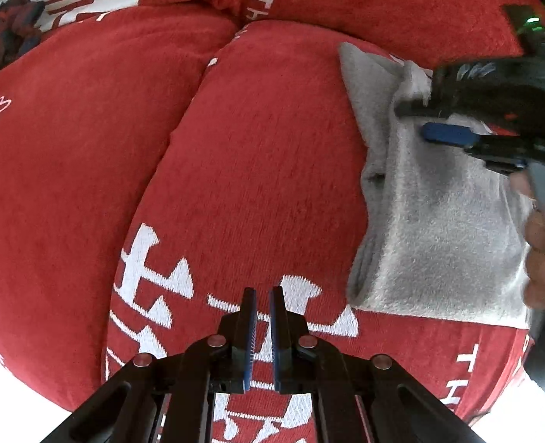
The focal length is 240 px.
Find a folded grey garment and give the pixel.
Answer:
(436, 217)

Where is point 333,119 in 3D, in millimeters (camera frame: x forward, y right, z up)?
(184, 51, 86)

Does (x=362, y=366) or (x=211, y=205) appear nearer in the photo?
(x=362, y=366)

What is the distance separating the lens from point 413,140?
15.8 cm

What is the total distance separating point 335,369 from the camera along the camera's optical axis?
0.061 meters

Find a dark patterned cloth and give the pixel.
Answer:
[3,33]

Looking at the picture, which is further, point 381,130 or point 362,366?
point 381,130

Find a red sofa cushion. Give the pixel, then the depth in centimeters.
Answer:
(254, 170), 16.5 centimeters

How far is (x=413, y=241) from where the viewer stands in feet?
0.450

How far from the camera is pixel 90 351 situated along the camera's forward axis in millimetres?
128

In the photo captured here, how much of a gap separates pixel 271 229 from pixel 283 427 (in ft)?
0.480

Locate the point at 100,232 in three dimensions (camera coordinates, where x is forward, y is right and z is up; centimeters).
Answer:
(14.6, -12.9, -0.7)

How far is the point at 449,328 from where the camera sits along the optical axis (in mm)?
149

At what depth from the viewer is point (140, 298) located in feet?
0.454

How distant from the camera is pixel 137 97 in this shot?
0.557 feet

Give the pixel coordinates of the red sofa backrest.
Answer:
[378, 2]

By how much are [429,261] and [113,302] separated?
22.7cm

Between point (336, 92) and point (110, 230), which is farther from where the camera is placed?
point (336, 92)

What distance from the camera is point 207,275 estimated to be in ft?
0.468

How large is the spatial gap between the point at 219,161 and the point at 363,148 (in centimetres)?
11.4
